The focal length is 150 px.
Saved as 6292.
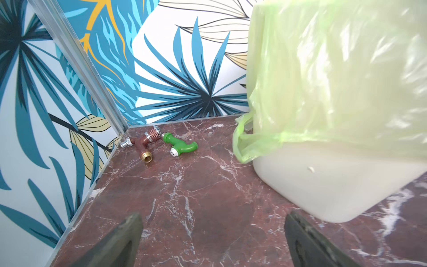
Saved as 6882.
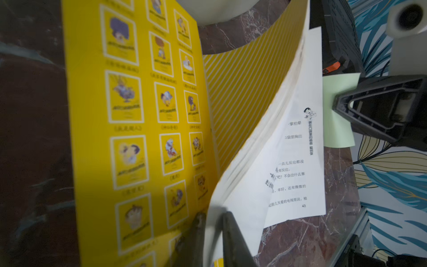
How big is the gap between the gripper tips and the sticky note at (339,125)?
Approx. 171 mm.
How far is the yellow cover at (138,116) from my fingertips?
Approx. 72 mm.
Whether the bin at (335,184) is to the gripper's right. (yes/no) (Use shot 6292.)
Yes.
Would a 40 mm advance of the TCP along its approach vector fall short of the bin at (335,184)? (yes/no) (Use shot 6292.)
Yes.
